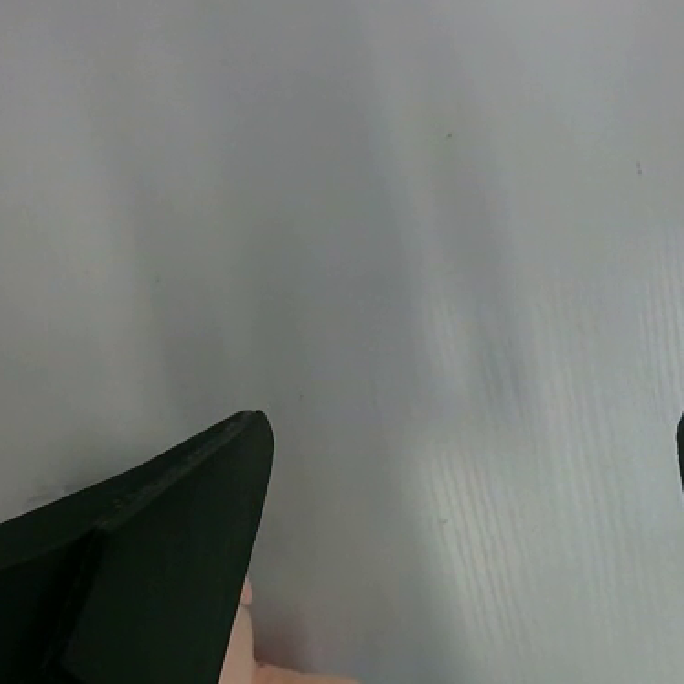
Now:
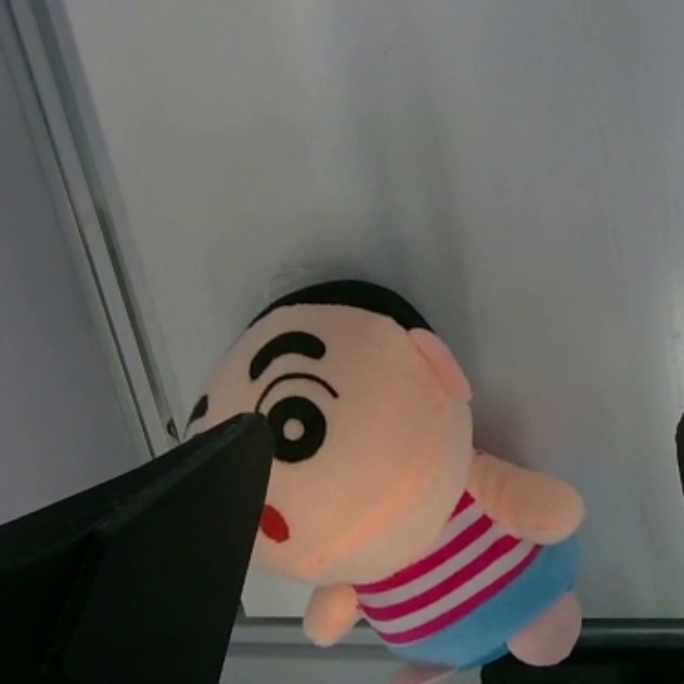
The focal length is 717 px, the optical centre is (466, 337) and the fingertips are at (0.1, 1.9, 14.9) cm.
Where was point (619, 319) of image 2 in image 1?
[390, 510]
